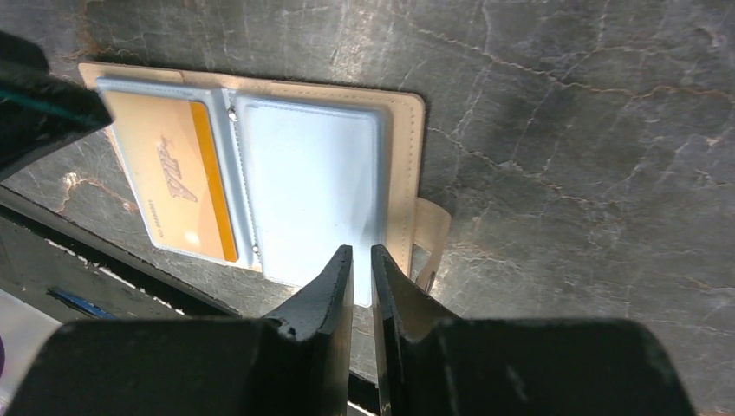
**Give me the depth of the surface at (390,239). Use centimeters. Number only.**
16.2

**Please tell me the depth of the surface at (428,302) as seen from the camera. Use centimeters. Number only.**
8.7

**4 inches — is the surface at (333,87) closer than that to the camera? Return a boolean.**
False

